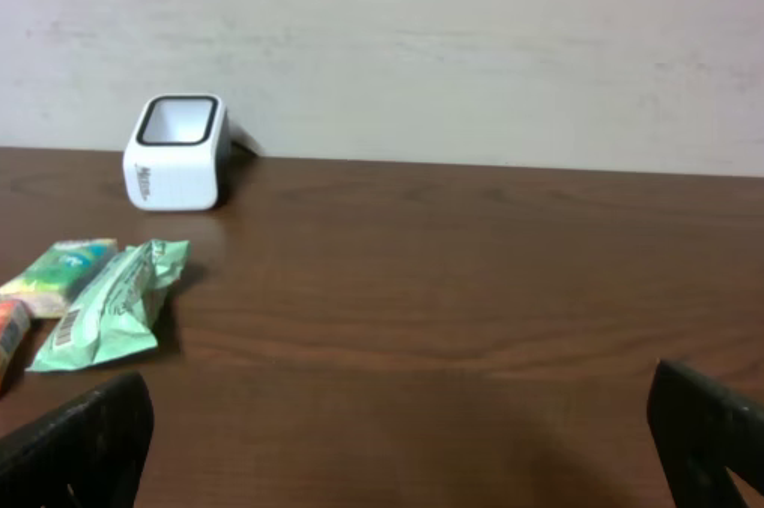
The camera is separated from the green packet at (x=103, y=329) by 30 centimetres.
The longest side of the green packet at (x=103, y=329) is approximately 10 centimetres.
